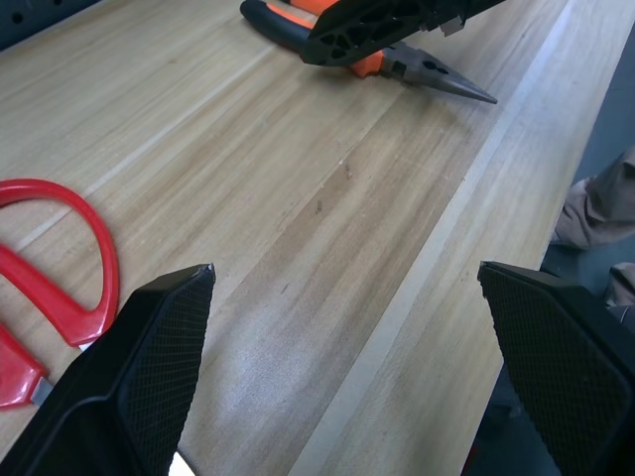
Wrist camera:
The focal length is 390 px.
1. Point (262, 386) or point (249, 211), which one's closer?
Closer: point (262, 386)
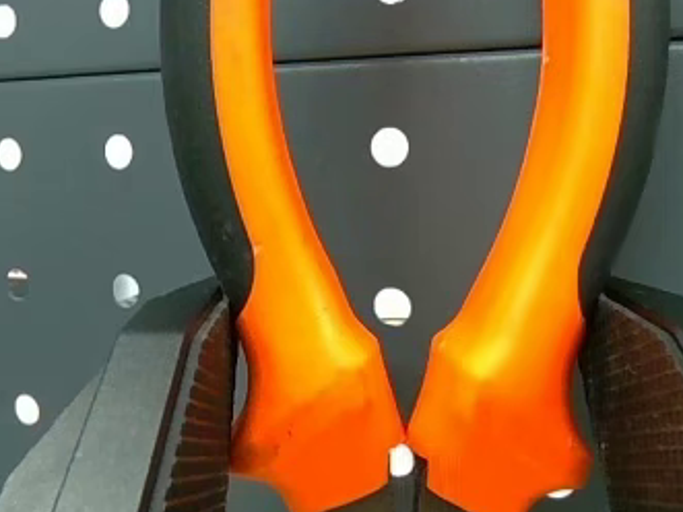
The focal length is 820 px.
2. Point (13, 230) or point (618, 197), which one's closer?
Closer: point (618, 197)
